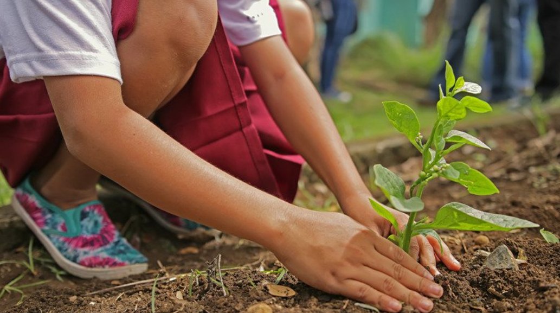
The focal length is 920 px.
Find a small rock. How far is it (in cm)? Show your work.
Location: (501, 259)
Opposite edges: (486, 259), (515, 260)
Apparent size = √((515 - 486)² + (260 - 259)²) = 29 px
Actual size ≈ 3.2 cm
Depth = focal length × actual size / apparent size = 920 × 3.2 / 29 = 101.5 cm
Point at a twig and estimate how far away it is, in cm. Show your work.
Location: (153, 280)
Opposite edges: (84, 294), (246, 267)
Apparent size = √((246 - 84)² + (294 - 267)²) = 164 px
Actual size ≈ 19.0 cm
Depth = focal length × actual size / apparent size = 920 × 19.0 / 164 = 106.6 cm
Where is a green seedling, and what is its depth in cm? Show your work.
Location: (439, 168)
Opposite edges: (439, 241), (445, 61)
Apparent size = √((445 - 439)² + (241 - 61)²) = 180 px
Actual size ≈ 18.1 cm
Depth = focal length × actual size / apparent size = 920 × 18.1 / 180 = 92.5 cm
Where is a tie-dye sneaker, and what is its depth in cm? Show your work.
Location: (78, 237)
Opposite edges: (13, 197), (139, 273)
Apparent size = √((139 - 13)² + (273 - 197)²) = 147 px
Actual size ≈ 18.9 cm
Depth = focal length × actual size / apparent size = 920 × 18.9 / 147 = 118.3 cm
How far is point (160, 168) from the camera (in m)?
0.929
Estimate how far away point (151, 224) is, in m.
1.335
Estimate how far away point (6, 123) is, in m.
1.132
